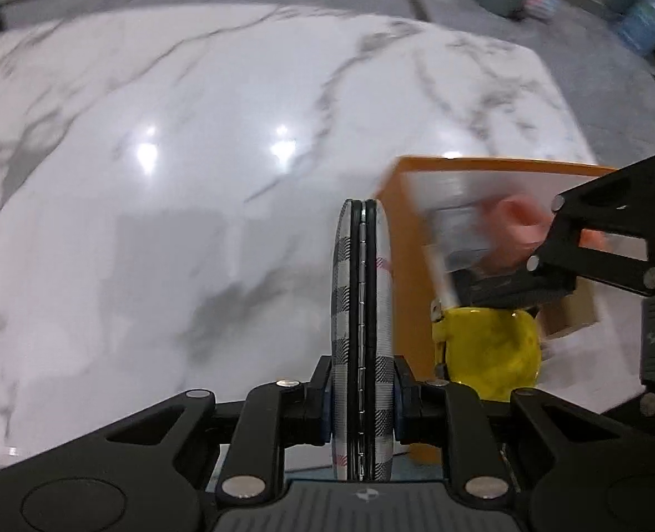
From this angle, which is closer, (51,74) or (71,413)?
(71,413)

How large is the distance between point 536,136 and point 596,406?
37.2 centimetres

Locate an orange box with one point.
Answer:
(404,286)

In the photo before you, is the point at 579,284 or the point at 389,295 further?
the point at 579,284

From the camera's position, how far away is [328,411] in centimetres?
11.2

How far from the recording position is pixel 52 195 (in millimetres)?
349

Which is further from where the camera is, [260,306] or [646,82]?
[646,82]

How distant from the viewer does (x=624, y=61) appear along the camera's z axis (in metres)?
1.637

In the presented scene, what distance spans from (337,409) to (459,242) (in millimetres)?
275

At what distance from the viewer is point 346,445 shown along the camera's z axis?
4.39 inches

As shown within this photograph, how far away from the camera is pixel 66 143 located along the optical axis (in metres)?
0.375

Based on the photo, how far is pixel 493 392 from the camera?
17.1 cm

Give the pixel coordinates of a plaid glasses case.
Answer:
(362, 308)

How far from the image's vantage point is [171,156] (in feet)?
1.282

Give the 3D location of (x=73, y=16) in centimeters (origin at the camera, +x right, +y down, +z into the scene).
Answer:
(-90.3, -85.1, 103.7)

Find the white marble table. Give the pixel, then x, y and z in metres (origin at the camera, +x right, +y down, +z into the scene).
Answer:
(154, 208), at (-0.164, -0.053, 0.365)

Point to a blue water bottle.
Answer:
(648, 23)

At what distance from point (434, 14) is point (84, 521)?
65.93 inches

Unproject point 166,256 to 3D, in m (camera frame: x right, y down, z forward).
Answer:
(-0.143, -0.009, 0.350)

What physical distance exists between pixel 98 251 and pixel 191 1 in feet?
3.938

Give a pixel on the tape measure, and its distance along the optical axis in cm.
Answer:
(493, 353), 17.5 cm

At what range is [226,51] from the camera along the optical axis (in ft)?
1.529
